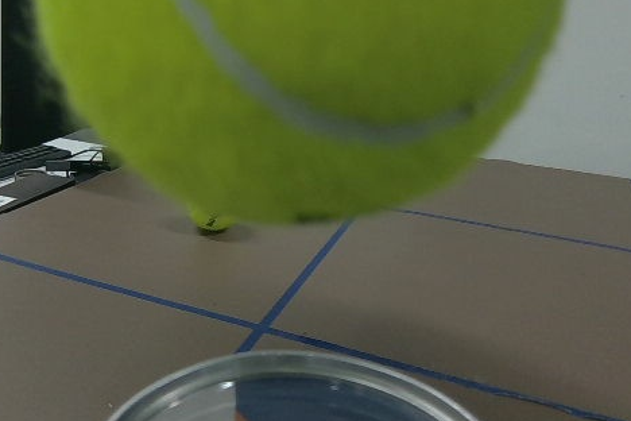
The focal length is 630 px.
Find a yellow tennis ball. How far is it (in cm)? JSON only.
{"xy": [310, 39], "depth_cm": 6.1}
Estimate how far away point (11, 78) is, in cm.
92.1
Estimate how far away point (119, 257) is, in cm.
69.8
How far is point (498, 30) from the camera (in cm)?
6.7
